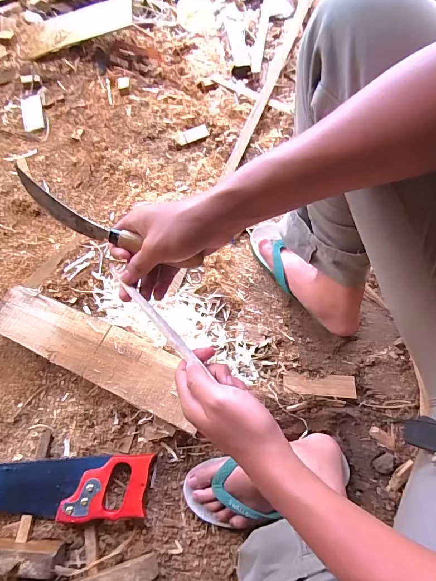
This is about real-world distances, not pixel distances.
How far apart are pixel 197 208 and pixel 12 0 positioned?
1.074m

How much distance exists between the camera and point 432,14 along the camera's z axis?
0.991 ft

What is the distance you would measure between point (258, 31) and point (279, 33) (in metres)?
0.064

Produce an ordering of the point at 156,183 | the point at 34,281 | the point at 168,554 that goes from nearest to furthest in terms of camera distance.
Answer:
1. the point at 168,554
2. the point at 34,281
3. the point at 156,183

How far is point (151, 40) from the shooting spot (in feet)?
2.911

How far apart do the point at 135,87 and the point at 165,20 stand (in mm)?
323

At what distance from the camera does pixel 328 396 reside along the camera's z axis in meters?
0.583

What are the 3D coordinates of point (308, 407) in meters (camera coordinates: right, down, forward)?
(0.155, 0.201, 0.580)

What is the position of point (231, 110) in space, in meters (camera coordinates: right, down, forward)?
(0.032, -0.441, 0.825)

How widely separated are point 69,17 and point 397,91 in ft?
3.026

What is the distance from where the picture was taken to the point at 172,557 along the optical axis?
0.521 metres

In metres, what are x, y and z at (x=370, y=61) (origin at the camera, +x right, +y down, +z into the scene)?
(0.143, -0.214, 0.315)

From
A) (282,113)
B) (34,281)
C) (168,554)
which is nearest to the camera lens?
(168,554)

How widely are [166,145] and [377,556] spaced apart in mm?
758

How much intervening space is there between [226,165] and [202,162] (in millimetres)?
51

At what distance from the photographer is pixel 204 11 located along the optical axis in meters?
1.023

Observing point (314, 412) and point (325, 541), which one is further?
point (314, 412)

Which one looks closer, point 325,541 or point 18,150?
point 325,541

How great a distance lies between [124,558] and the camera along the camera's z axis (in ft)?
1.707

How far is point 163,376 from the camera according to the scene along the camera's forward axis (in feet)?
1.814

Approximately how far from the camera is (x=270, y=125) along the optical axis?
2.657ft

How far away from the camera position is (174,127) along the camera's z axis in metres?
0.763

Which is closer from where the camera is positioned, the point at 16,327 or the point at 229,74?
the point at 16,327
